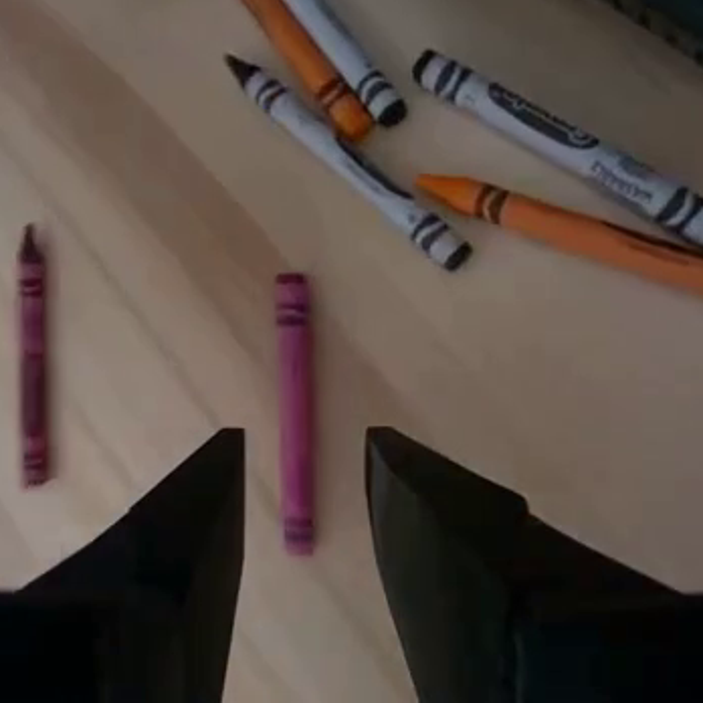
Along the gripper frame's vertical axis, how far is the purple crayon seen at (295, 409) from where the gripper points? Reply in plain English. Shift 0.025 m down.
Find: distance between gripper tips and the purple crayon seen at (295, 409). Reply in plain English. Close to 0.076 m.
